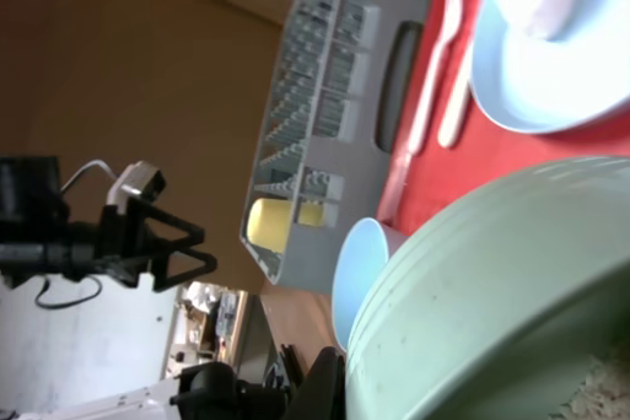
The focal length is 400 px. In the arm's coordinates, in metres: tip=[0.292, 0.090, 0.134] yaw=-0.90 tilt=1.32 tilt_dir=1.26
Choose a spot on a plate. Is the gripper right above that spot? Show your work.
Plate: pixel (559, 84)
Spot straight below the gripper: (584, 385)
Error right in the image ≈ -0.007 m
Error up in the image ≈ 0.169 m
Image right, in the arm's axes = (cos(yaw), sin(yaw)) = (cos(-0.90), sin(-0.90)) = (0.622, -0.783)
Image up, in the arm's axes = (-sin(yaw), cos(yaw)) = (0.783, 0.622)
Move = error right · image right + error up · image up = -0.007 · (0.622, -0.783) + 0.169 · (0.783, 0.622) = (0.128, 0.111) m
Goal = tip + move = (0.292, 0.090) + (0.128, 0.111) = (0.420, 0.201) m
Distance to move = √(0.128² + 0.111²) = 0.169 m
Lined up (within 0.02 m)? 0.169 ≥ 0.02, so no
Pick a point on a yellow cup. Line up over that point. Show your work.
Yellow cup: pixel (267, 226)
Spot straight below the gripper: (584, 385)
Error right in the image ≈ -0.323 m
Error up in the image ≈ 0.204 m
Image right, in the arm's axes = (cos(yaw), sin(yaw)) = (cos(-0.90), sin(-0.90)) = (0.622, -0.783)
Image up, in the arm's axes = (-sin(yaw), cos(yaw)) = (0.783, 0.622)
Move = error right · image right + error up · image up = -0.323 · (0.622, -0.783) + 0.204 · (0.783, 0.622) = (-0.041, 0.380) m
Goal = tip + move = (0.292, 0.090) + (-0.041, 0.380) = (0.251, 0.470) m
Distance to move = √((-0.041)² + 0.380²) = 0.382 m
Lined up to begin with (within 0.02 m)? 0.382 ≥ 0.02, so no
